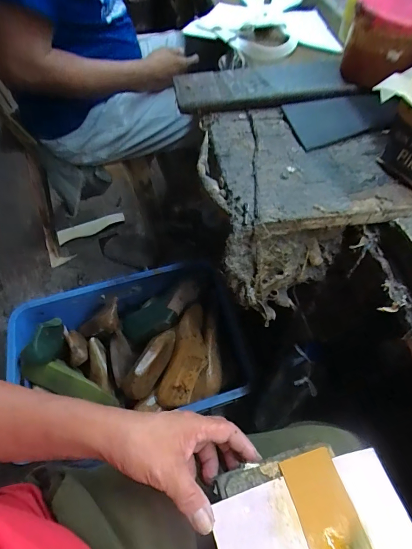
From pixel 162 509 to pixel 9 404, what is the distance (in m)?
0.177

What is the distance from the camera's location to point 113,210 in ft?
4.564

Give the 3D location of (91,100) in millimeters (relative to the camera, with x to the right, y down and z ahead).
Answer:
(-245, -372, 762)

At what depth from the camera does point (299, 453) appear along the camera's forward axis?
35.9cm

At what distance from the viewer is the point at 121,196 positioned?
1382 millimetres

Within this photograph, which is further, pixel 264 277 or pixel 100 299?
pixel 100 299

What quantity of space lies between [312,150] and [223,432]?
351 mm

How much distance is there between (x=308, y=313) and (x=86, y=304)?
56.8 centimetres

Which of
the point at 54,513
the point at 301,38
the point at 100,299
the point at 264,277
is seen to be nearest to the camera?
the point at 54,513

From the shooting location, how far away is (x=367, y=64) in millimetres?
487

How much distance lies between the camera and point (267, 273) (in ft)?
1.411

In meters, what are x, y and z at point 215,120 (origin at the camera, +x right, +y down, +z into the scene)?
(0.013, -0.214, 0.494)

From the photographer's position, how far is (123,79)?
712 mm

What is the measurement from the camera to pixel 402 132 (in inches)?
15.28

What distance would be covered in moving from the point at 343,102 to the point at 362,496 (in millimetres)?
484

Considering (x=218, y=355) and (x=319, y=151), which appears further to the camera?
(x=218, y=355)

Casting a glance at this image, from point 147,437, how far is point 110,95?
0.699m

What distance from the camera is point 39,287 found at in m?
1.191

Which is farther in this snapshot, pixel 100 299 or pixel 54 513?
pixel 100 299

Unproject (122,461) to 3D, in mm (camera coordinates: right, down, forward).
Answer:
(-75, 169, 321)

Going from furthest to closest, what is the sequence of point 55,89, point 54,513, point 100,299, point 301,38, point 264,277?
point 100,299, point 55,89, point 301,38, point 264,277, point 54,513

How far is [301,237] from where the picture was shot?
42.2 centimetres

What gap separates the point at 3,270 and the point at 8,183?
356 mm
